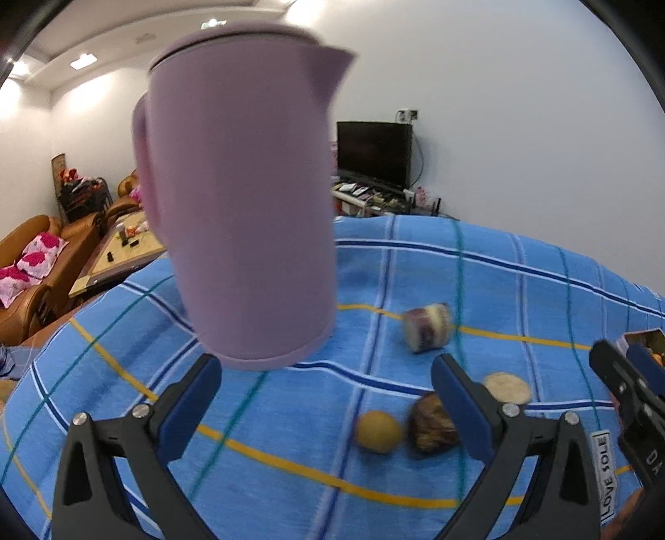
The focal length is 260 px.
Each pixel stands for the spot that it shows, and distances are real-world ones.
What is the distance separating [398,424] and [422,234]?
0.648ft

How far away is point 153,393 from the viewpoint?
0.499 ft

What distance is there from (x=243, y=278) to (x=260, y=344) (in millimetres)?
54

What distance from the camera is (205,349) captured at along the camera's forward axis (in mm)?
196

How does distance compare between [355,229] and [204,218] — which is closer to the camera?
[204,218]

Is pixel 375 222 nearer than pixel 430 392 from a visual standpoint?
No

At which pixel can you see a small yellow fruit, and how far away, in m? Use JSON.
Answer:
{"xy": [379, 430], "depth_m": 0.124}

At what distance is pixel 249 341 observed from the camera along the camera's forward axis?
0.171 metres

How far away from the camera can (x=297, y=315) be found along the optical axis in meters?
0.175

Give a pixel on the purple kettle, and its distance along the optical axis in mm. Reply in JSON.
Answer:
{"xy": [245, 195], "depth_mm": 121}

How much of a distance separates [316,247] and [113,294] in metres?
0.241

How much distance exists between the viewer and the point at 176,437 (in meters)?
0.062

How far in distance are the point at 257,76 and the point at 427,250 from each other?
22.2cm

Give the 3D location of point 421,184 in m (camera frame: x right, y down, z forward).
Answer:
(0.648, -0.674, 1.532)

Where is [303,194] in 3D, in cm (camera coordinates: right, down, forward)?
(-1.2, -5.1, 13.8)

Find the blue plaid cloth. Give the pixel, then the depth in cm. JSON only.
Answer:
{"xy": [291, 416], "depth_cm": 15.1}

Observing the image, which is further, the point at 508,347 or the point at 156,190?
the point at 508,347

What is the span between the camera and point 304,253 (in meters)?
0.158

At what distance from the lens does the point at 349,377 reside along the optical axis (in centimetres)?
17.6

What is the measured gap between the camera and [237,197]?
121 millimetres
